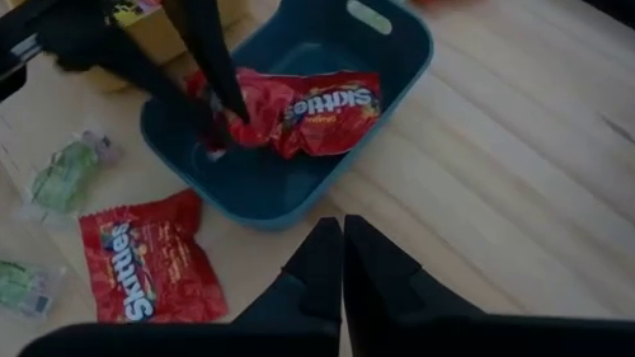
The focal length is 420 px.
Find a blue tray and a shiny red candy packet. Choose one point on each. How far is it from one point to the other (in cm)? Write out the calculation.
Blue tray: pixel (263, 188), depth ≈ 25.9 cm
Shiny red candy packet: pixel (153, 278), depth ≈ 22.8 cm
Difference across the image ≈ 7.6 cm
Depth difference = 25.9 - 22.8 = 3.1 cm
Straight-line distance = √(difference across the image² + depth difference²) = √(7.6² + 3.1²) = 8.2 cm
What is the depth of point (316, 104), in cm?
25.7
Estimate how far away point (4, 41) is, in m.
0.161
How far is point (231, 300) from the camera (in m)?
0.234
